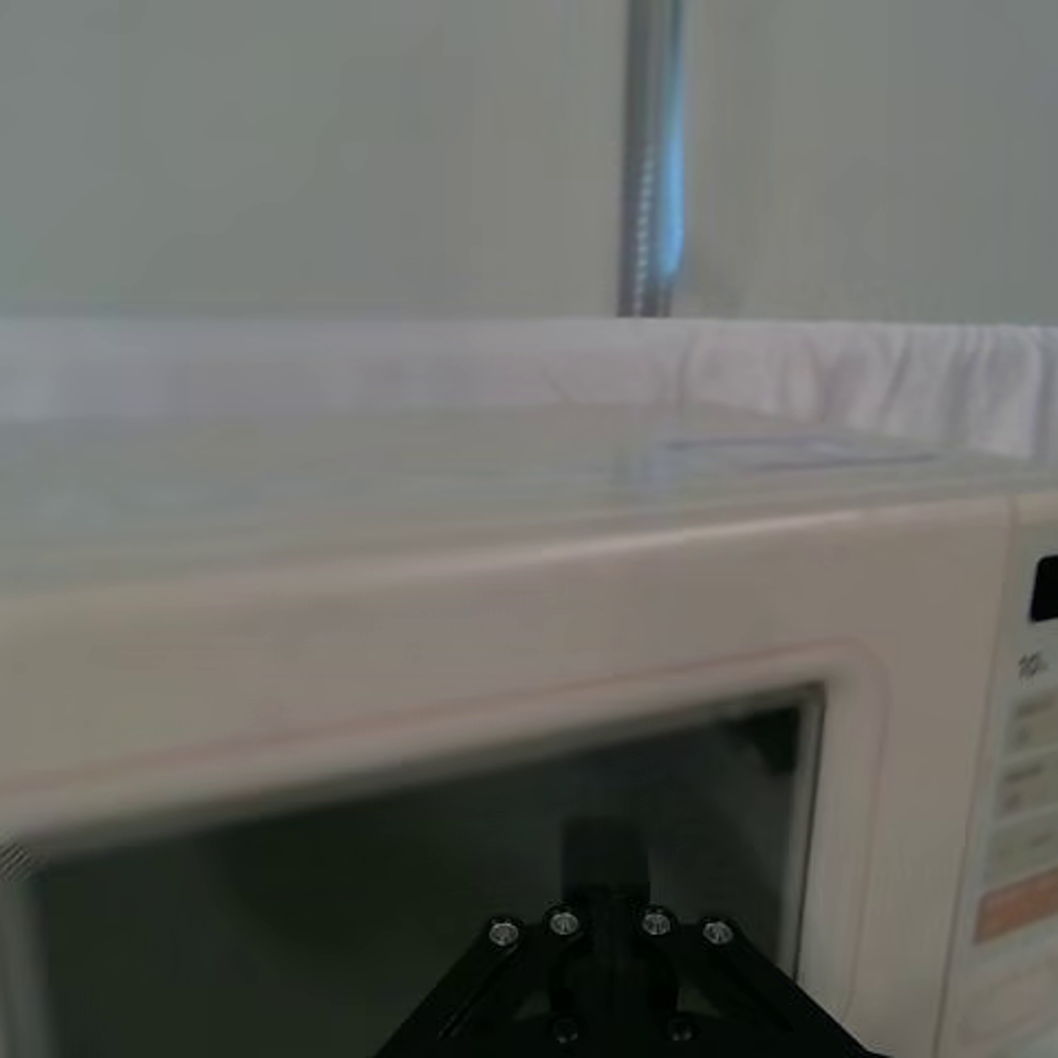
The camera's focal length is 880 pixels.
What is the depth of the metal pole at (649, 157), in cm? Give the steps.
True size ≈ 5.8 cm
Endpoints: (624, 157), (682, 159)
Apparent size = √((682 - 624)² + (159 - 157)²) = 58 px
Distance = focal length × true size / apparent size = 880 × 5.8 / 58 = 88.0 cm
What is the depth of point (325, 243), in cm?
73.6
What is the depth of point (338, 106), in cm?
71.8
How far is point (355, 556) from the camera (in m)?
0.200
